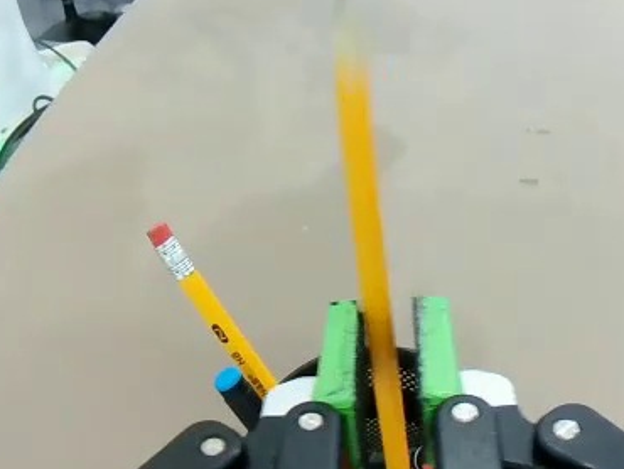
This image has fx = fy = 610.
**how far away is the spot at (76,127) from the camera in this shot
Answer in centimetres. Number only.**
48.3

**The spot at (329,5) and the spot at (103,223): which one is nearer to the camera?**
spot at (103,223)

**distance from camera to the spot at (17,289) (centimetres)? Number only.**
36.9

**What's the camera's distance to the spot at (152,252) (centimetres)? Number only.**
37.9

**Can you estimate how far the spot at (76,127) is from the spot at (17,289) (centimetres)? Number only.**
16.8

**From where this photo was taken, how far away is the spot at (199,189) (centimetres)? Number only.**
41.3

